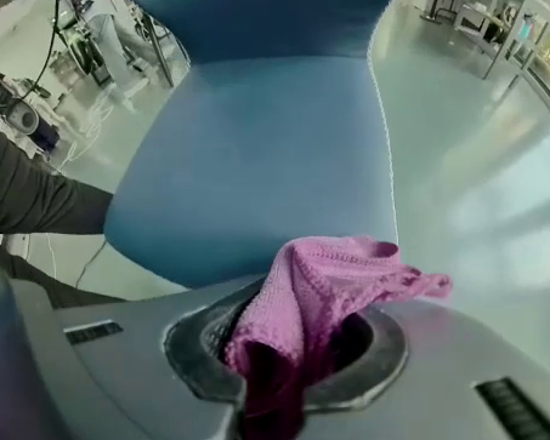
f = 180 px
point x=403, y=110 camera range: 28.4 in.
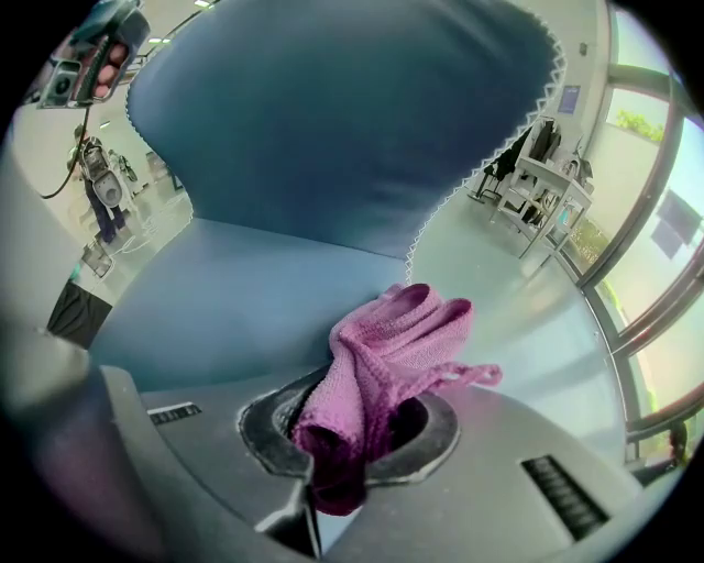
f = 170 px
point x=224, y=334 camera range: 4.9 in.
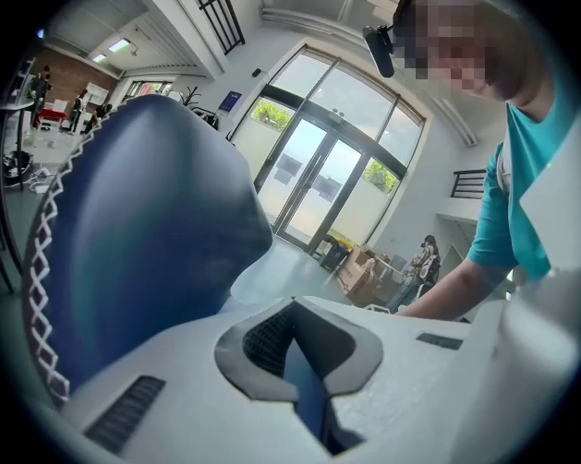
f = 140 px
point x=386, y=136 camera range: 94.0 in.
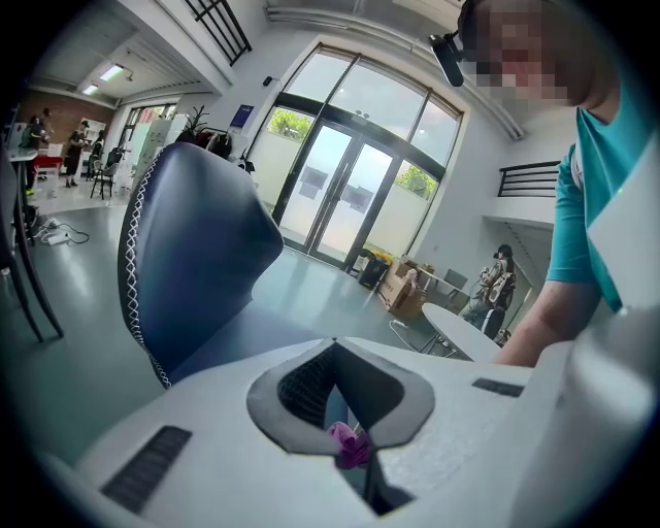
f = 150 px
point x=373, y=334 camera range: 60.6 in.
